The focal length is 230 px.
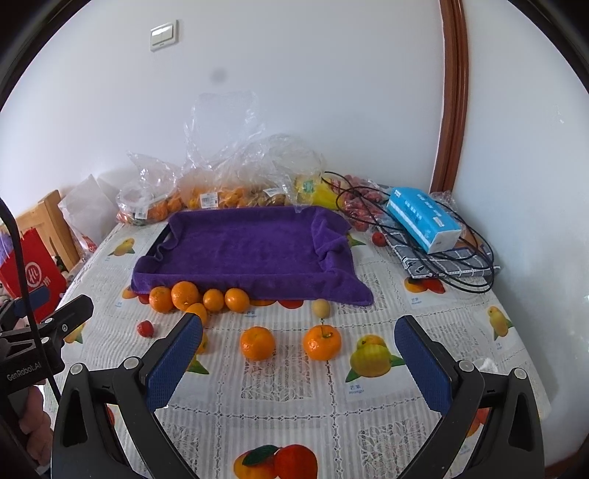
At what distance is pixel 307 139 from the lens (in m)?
0.554

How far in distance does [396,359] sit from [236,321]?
0.712 ft

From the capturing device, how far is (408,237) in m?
0.417

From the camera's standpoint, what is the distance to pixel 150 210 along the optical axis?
471 mm

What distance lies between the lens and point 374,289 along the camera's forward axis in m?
0.337

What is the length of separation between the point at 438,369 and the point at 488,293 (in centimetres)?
39.6

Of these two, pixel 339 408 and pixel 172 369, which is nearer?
pixel 172 369

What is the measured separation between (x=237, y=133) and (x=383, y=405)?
527 mm

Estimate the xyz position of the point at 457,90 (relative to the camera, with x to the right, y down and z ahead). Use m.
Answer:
(0.447, -0.450, 0.396)

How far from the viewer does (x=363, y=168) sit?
1.990 ft

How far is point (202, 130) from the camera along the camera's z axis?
38.4cm

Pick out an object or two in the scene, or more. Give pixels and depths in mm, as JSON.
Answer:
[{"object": "small yellow fruit", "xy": [320, 308], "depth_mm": 292}, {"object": "blue tissue box", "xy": [423, 217], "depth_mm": 375}, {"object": "small red fruit", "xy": [144, 328], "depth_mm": 248}, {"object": "purple towel", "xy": [243, 250], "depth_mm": 407}]

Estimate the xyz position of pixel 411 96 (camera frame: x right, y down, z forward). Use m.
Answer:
(0.314, -0.428, 0.465)

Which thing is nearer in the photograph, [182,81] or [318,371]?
[318,371]

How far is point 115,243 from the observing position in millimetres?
431

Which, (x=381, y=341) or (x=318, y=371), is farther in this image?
(x=381, y=341)

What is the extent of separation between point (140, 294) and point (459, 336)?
515mm

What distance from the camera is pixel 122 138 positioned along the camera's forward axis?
48.8 centimetres
